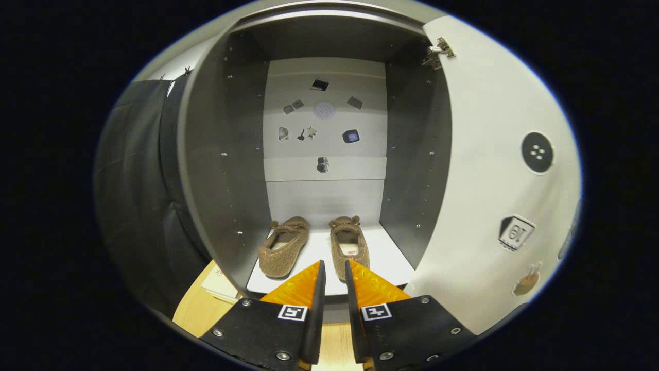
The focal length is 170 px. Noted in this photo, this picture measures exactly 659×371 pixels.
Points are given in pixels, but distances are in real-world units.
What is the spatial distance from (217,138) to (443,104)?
35.3cm

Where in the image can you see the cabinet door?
(494, 170)

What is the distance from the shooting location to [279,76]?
35.5cm

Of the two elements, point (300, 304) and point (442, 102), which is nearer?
point (300, 304)

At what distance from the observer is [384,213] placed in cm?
48.0

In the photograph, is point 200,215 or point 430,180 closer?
point 200,215

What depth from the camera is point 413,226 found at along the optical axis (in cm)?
31.4

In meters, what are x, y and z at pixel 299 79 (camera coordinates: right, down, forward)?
(-0.097, -0.367, 0.371)

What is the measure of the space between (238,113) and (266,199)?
283mm

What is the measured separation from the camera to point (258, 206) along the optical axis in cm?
39.6

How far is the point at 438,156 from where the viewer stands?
225 millimetres

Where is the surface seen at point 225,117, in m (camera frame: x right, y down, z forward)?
(-0.182, -0.143, 0.214)

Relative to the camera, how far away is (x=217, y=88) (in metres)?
0.161

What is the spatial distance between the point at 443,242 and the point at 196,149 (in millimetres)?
378

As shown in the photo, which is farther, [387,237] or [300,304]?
[387,237]

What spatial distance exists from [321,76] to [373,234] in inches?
21.46

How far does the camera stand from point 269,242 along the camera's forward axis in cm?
30.4

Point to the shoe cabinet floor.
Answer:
(388,257)

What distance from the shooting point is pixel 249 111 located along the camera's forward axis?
30.1 cm
